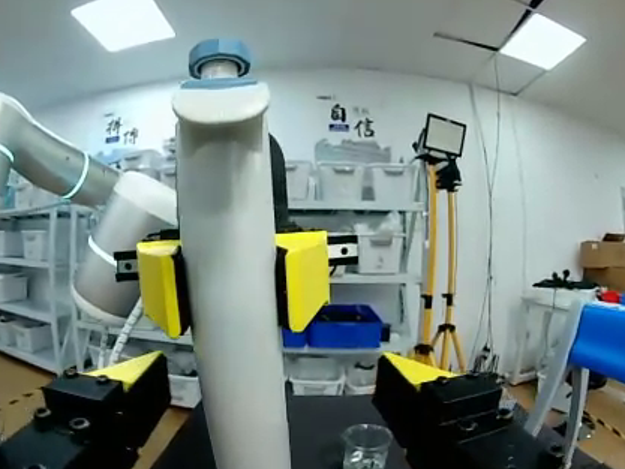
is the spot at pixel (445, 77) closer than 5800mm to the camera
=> yes
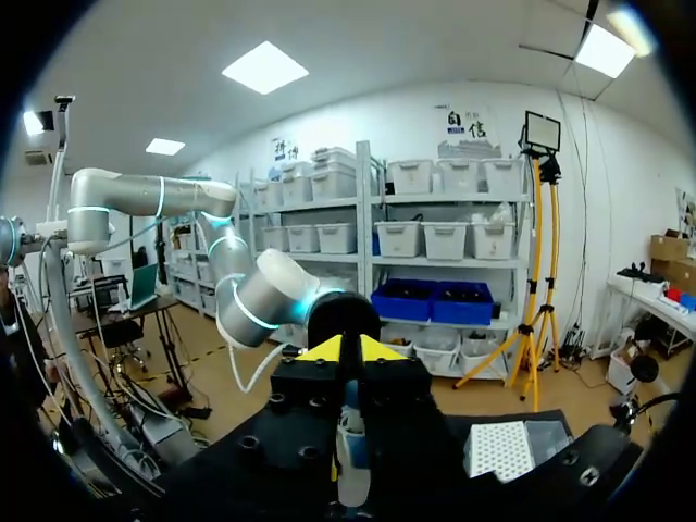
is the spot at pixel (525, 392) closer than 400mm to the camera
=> no
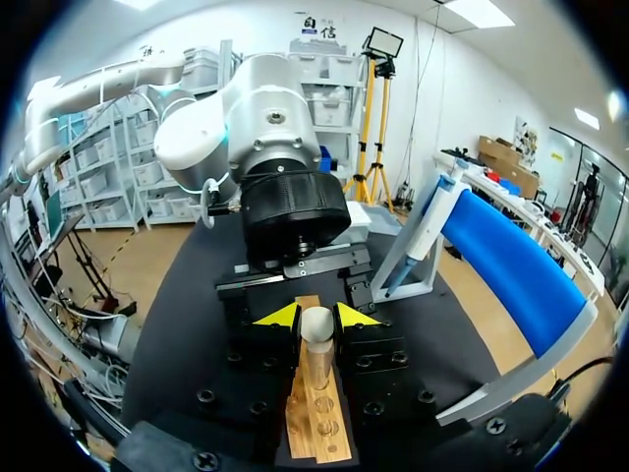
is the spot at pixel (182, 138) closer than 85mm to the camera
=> no
